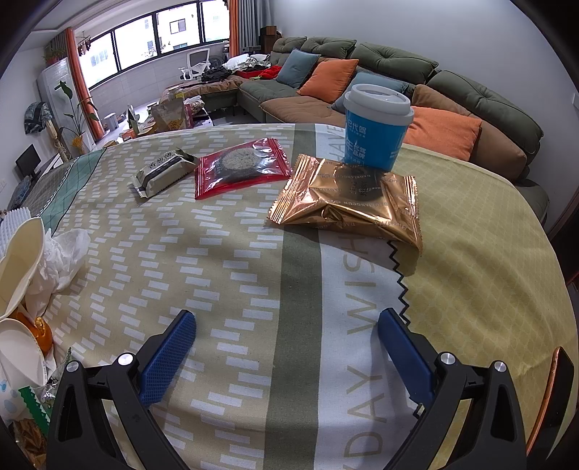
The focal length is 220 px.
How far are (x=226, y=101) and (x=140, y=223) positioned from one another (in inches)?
83.65

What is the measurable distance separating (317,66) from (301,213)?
1766mm

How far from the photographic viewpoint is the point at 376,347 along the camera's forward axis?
0.097 metres

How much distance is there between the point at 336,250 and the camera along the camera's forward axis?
13.0 centimetres

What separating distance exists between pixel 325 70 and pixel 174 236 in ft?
5.332

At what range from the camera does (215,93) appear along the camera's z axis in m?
1.588

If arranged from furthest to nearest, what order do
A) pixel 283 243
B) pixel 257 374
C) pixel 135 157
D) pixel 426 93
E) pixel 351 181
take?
pixel 426 93
pixel 135 157
pixel 351 181
pixel 283 243
pixel 257 374

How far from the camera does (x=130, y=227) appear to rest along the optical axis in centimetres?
14.2

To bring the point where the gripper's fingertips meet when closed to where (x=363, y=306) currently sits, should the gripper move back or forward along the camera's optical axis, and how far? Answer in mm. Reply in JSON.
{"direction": "back", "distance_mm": 19}

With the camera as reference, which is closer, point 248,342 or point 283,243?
point 248,342

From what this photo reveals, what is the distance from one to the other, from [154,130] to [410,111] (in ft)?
3.365

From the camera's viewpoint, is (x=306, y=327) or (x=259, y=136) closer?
(x=306, y=327)

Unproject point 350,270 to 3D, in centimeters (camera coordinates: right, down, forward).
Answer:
(3.7, 1.2, 12.1)

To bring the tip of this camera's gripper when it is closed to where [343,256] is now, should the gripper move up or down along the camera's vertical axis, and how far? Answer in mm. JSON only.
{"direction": "up", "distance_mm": 32}

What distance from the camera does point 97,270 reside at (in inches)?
4.71

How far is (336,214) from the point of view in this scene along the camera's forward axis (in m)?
0.132

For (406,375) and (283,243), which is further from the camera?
(283,243)

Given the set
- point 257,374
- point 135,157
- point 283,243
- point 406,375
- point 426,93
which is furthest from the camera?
point 426,93

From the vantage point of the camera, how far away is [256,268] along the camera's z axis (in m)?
0.122

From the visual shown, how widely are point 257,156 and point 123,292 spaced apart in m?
0.149

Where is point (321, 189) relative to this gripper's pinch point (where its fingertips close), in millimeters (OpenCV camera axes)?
(23, -77, 16)

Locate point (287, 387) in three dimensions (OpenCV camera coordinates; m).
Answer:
(0.001, 0.063, 0.087)

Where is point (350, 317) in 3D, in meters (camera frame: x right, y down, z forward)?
(0.033, 0.035, 0.107)

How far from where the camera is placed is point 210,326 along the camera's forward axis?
0.341 feet

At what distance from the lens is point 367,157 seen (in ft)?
0.530

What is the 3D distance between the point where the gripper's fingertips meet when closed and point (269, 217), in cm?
5.9

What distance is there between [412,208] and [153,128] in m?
1.052
